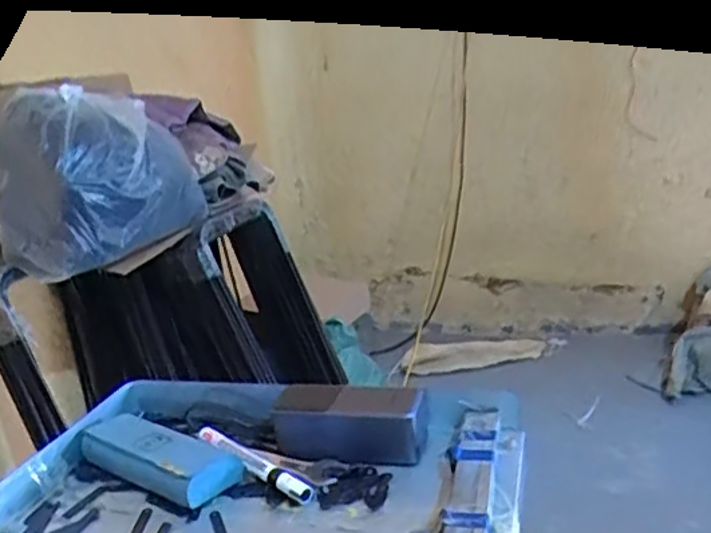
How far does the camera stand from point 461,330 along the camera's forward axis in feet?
9.078

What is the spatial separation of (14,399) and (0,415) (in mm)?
65

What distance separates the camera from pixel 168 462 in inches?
24.25

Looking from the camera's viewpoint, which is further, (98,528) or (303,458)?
(303,458)

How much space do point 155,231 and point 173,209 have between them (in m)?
0.056

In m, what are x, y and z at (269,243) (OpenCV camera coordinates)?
(-0.207, -0.056, 1.811)

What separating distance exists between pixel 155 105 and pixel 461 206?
1.186 metres

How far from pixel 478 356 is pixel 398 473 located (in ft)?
6.533

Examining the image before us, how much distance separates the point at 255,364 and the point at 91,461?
966 millimetres

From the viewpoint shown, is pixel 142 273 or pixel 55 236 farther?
pixel 142 273

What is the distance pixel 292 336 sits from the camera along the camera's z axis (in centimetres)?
186.9

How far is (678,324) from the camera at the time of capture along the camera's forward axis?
260.8 cm

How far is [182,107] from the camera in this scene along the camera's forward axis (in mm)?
1653

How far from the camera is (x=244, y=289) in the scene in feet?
6.463

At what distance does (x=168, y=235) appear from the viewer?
4.625 feet

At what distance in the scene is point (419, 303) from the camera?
2.801 m

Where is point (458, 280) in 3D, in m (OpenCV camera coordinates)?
(0.364, 0.050, 2.671)

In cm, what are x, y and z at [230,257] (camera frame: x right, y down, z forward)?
(-32.6, -2.3, 196.9)

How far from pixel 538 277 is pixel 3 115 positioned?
192.8 cm

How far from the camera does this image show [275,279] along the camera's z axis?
6.036 feet

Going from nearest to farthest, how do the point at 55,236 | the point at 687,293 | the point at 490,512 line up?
the point at 490,512 < the point at 55,236 < the point at 687,293

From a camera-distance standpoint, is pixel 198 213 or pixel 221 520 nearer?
pixel 221 520

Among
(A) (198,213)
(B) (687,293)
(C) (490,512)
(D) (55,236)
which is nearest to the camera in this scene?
(C) (490,512)
